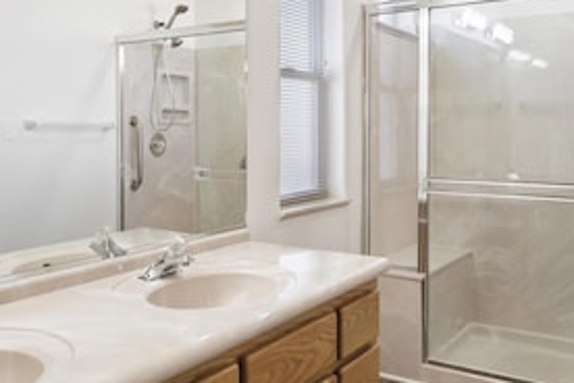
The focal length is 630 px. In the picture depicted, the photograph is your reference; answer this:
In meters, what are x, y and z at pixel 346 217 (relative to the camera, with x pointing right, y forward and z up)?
(0.27, 3.07, -0.12)

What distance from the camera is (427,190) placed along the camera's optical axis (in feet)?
10.3

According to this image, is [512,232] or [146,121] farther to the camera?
[512,232]

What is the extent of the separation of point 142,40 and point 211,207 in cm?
65

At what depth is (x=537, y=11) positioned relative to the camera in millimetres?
3264

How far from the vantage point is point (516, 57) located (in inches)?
129

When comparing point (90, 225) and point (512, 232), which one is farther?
point (512, 232)

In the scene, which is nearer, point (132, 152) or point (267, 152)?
point (132, 152)

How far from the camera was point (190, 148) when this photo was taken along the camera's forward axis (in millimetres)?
2132

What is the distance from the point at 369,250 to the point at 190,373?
82.5 inches

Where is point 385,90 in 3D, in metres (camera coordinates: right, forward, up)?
(0.50, 3.27, 0.52)

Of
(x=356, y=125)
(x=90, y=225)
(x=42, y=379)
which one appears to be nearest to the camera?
(x=42, y=379)

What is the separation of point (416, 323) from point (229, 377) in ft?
6.25

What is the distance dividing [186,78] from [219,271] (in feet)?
2.16

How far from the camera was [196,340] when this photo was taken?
1235mm

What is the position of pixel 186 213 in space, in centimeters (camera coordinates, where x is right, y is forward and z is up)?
(-35, 212, -7)

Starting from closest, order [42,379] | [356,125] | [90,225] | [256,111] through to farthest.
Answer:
[42,379]
[90,225]
[256,111]
[356,125]

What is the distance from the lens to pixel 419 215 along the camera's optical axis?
3.18 m

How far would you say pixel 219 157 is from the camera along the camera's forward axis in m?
2.27

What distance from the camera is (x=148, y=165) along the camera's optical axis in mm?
1958

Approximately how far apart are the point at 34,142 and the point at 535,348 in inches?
107

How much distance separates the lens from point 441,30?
10.5ft

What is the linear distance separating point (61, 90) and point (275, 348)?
875 millimetres
